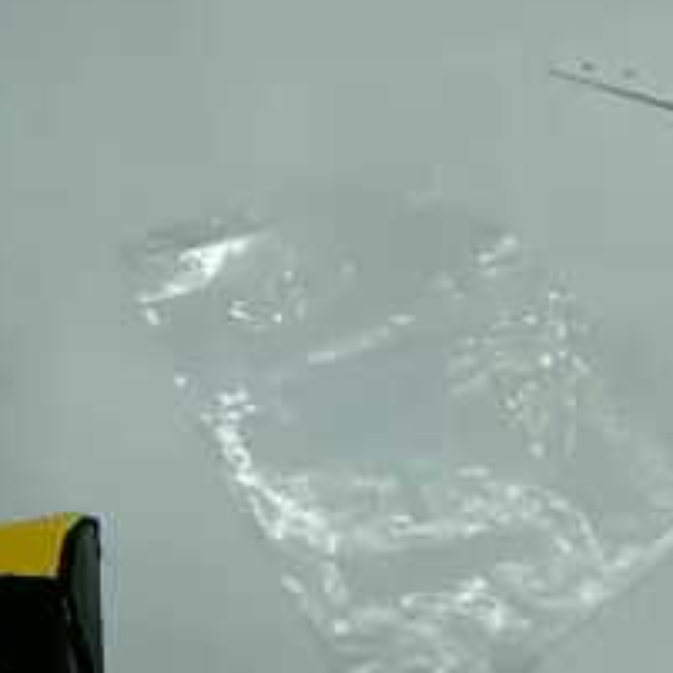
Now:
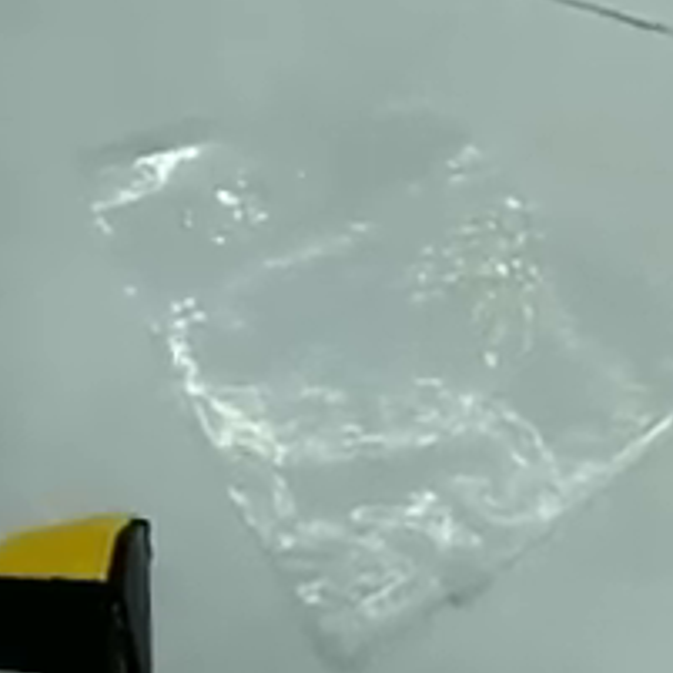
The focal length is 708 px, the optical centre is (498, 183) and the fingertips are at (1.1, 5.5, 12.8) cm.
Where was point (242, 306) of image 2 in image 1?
[292, 398]
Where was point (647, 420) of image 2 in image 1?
out of view
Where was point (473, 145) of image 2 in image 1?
[510, 235]
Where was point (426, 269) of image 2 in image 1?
[468, 361]
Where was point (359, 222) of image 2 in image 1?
[401, 314]
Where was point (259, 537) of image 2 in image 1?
[312, 622]
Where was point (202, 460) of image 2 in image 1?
[256, 548]
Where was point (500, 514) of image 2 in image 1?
[546, 598]
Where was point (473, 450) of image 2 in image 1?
[519, 538]
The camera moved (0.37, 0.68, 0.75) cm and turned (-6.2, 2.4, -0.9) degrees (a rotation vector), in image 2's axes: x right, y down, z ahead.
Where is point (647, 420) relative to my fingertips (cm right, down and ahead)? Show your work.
Match in image 1: out of view, so can't triangulate
Depth ≈ 21.7 cm
Right of the camera ≈ 4.9 cm
Down from the camera ≈ 7.7 cm
Offset = (right, down, depth) - fingertips = (4.9, 7.7, 21.7) - (1.1, 5.5, 12.8) = (3.8, 2.2, 8.9) cm
If I closed now, would that point be between the fingertips? no
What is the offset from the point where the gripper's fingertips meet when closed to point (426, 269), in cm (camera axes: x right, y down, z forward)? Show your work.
Match in image 1: (468, 361)
Lens distortion: too large to triangulate
Depth ≈ 26.1 cm
Right of the camera = (x - centre x) × depth / focal length = (426 - 498) × 26.1 / 708 = -2.7 cm
Down from the camera = (y - centre y) × depth / focal length = (269 - 183) × 26.1 / 708 = 3.2 cm
Offset = (right, down, depth) - fingertips = (-2.7, 3.2, 26.1) - (1.1, 5.5, 12.8) = (-3.8, -2.3, 13.3) cm
If I closed now, would that point be between the fingertips? no
